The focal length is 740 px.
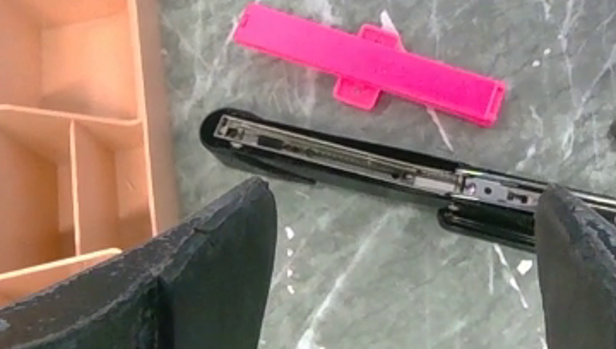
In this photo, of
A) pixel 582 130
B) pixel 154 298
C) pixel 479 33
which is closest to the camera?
pixel 154 298

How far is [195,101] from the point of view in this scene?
45.1cm

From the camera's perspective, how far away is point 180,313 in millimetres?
99

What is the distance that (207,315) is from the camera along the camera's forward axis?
0.110m

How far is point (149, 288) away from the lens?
3.71 inches

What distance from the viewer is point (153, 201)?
0.390 meters

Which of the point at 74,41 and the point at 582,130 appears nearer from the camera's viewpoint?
the point at 582,130

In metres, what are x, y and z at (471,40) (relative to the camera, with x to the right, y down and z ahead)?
(0.099, -0.081, 0.434)

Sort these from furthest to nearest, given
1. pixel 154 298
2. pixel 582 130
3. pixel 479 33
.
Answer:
1. pixel 479 33
2. pixel 582 130
3. pixel 154 298

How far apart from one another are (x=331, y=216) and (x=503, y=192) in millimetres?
97

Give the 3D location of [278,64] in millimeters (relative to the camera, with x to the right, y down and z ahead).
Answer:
(-16, -67, 450)

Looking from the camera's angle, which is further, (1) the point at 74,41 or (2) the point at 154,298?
(1) the point at 74,41

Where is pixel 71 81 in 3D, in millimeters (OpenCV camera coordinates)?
(-130, -53, 438)

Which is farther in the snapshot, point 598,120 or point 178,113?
point 178,113

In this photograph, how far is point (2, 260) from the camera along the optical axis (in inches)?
14.30

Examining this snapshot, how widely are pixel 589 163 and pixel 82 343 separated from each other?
0.371 meters

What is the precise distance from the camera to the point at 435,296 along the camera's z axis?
39.3 cm

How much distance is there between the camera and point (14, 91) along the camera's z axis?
408 mm

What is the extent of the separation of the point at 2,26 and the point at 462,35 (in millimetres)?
251

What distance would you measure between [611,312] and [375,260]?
32.1 centimetres

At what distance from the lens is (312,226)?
1.363ft

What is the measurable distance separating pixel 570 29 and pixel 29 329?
405 mm

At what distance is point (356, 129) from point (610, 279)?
1.123 ft
